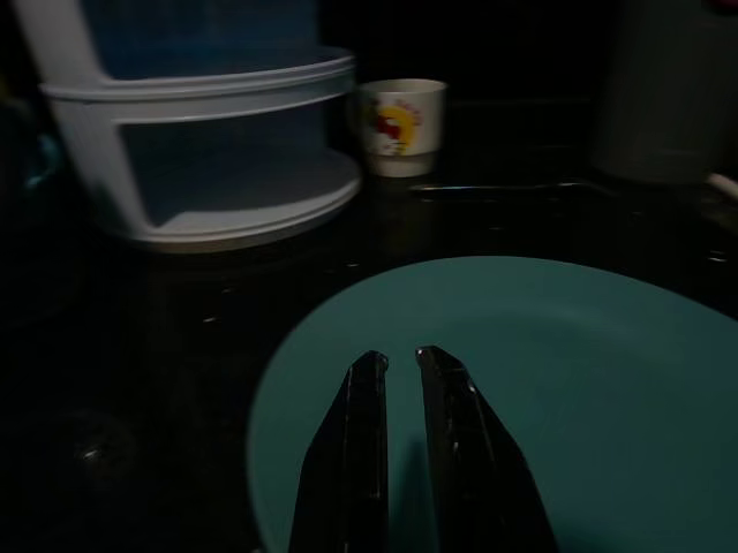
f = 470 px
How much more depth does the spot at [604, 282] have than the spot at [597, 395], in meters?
Roughly 0.046m.

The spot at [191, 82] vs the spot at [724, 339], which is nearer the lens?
The spot at [724, 339].

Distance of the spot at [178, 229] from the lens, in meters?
Roughly 0.341m.

